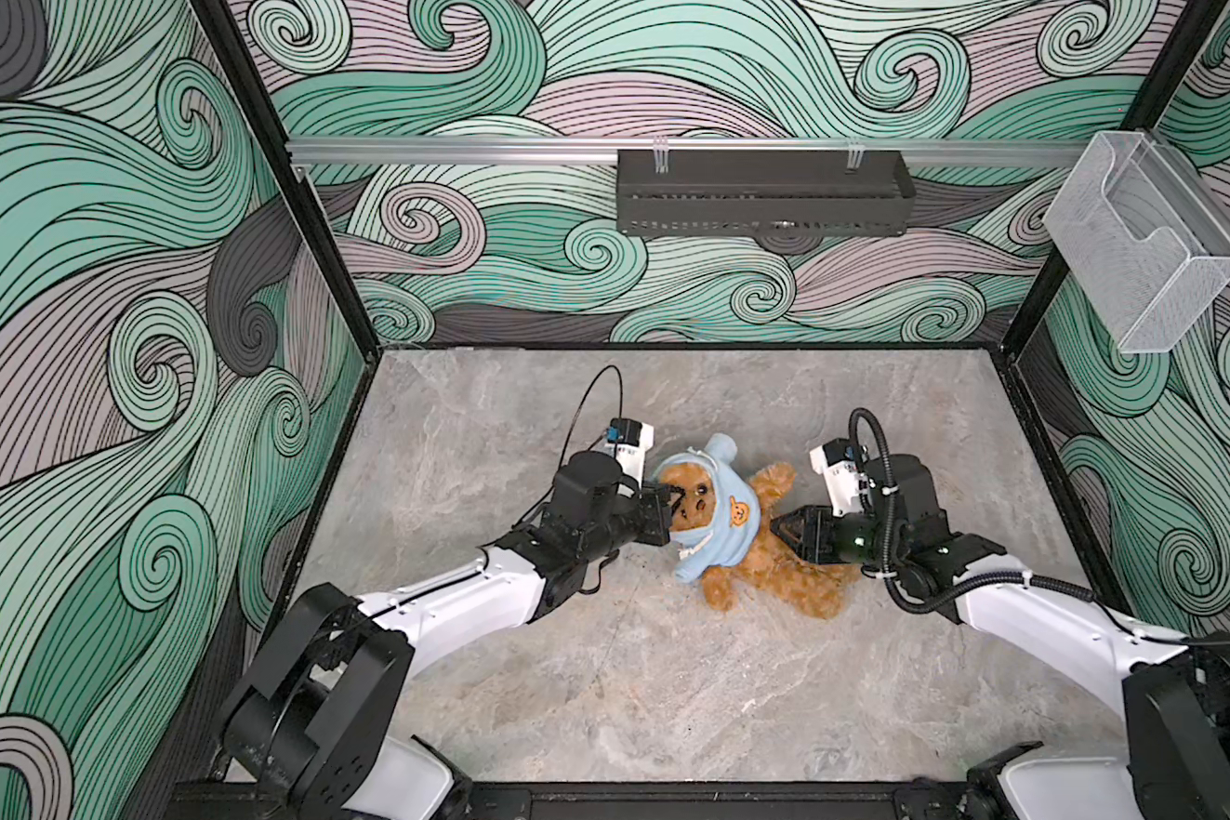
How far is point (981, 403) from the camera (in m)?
1.153
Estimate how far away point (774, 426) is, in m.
1.126
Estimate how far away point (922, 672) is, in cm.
86.3
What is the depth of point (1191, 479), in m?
0.869
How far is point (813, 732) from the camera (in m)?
0.815
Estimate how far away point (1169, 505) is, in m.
0.905
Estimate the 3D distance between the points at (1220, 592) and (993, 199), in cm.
61.6
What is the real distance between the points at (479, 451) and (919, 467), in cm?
68.6
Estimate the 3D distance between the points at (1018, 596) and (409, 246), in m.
0.997
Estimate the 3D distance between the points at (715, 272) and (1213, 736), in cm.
89.6
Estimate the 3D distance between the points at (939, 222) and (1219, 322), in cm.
39.8
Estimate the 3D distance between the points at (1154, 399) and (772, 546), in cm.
56.8
